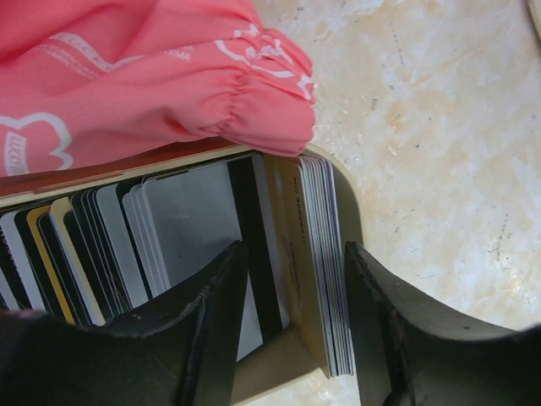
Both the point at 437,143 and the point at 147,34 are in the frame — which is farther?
the point at 437,143

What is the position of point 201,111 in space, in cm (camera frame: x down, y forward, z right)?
(-2.2, 9.0, -1.6)

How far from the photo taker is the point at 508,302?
246mm

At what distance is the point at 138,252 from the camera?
137mm

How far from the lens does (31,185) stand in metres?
0.110

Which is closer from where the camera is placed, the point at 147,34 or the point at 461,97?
the point at 147,34

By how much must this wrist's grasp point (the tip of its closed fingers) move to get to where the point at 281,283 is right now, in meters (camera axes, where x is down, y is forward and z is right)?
(0.018, 0.020, -0.005)

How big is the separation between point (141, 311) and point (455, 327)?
0.065 metres

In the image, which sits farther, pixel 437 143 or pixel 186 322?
pixel 437 143

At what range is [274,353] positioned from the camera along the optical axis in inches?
6.39

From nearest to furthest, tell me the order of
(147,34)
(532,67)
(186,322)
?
1. (186,322)
2. (147,34)
3. (532,67)

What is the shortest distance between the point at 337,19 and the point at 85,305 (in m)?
0.162

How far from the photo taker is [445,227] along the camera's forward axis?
21.5 centimetres

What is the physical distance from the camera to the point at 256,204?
0.156 metres

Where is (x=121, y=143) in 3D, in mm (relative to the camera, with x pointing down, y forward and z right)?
(-15, 96, -38)

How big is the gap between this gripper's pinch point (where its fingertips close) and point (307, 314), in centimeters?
2.7

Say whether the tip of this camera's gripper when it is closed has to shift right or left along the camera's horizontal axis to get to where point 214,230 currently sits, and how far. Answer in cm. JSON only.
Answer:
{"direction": "left", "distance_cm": 3.3}

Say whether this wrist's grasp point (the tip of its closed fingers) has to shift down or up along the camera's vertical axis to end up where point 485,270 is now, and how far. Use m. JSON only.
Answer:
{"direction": "down", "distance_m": 0.025}

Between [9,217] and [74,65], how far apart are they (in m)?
0.059

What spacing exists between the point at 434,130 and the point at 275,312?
0.430 feet

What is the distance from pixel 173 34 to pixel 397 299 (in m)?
0.090

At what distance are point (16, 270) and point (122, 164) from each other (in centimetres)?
5.3

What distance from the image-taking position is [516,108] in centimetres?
21.3

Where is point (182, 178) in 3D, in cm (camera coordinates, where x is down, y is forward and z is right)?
(-0.9, 14.0, -3.3)

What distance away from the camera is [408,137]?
0.638 feet

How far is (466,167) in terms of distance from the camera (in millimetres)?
210

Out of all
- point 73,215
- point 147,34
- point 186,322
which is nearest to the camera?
point 186,322
